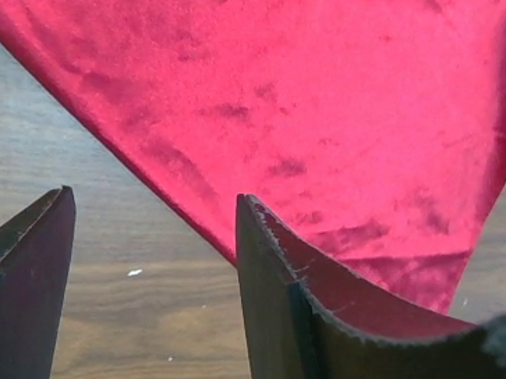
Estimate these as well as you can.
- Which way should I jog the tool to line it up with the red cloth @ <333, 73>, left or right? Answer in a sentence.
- In this image, the red cloth @ <333, 73> sits on the gripper's right.
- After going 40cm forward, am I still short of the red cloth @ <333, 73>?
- No.
